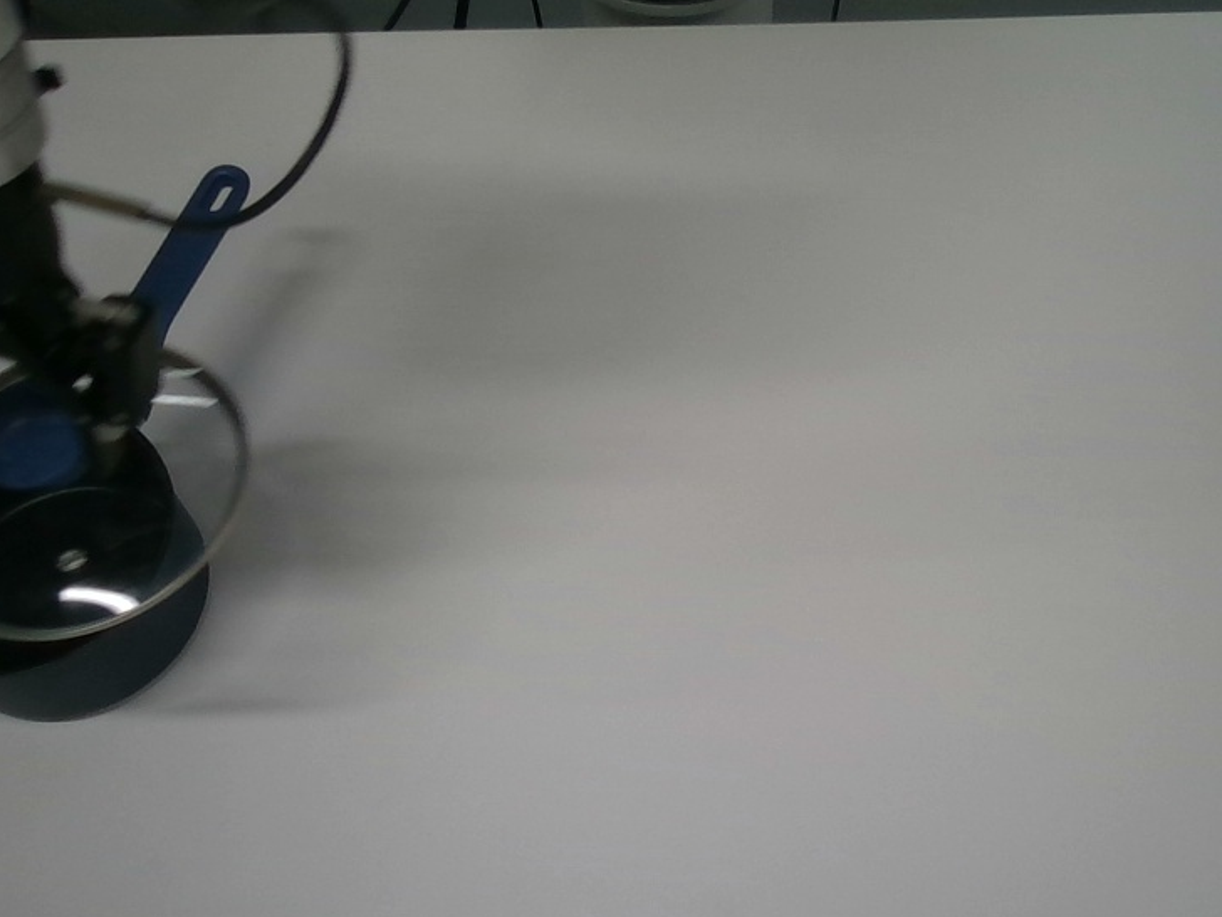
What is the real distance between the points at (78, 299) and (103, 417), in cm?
6.2
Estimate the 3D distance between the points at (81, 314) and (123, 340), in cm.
2.0
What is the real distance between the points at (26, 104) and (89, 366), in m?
0.144
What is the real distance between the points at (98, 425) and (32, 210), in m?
0.118
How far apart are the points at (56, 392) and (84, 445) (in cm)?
4.0
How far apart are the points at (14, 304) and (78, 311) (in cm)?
2.4
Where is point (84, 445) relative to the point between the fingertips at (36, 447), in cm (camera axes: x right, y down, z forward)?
3.5, 0.1, -2.5
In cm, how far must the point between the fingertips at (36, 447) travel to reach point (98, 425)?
5.5
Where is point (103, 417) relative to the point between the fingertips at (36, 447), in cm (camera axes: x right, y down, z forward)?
4.9, -1.0, -3.6
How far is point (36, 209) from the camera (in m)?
0.593
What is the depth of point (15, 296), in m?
0.619
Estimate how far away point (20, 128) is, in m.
0.558
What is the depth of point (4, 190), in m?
0.578
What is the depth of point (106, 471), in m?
0.708
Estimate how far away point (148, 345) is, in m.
0.655
